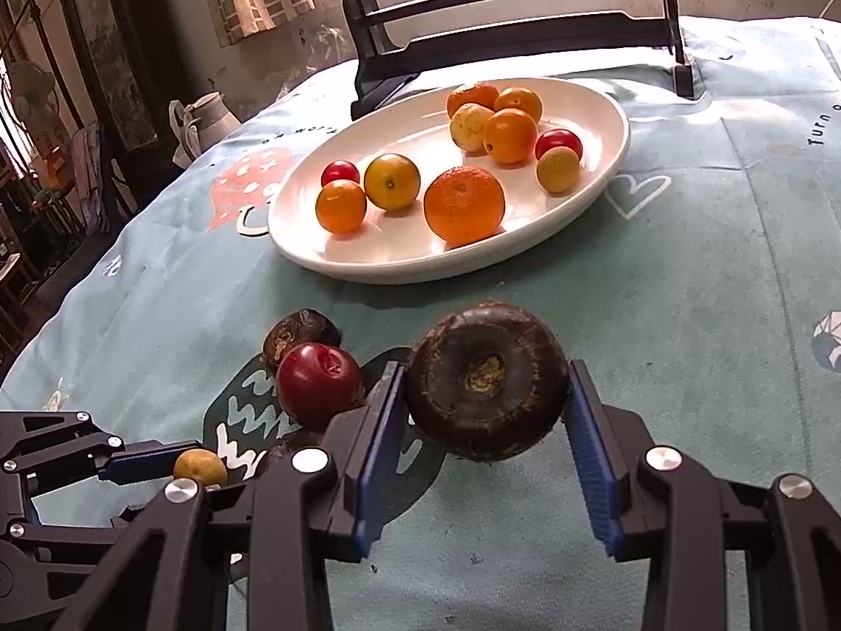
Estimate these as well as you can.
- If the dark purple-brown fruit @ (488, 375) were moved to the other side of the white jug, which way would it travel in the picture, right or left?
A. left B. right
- A.
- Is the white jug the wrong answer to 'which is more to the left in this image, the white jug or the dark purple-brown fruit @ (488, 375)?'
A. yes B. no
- B.
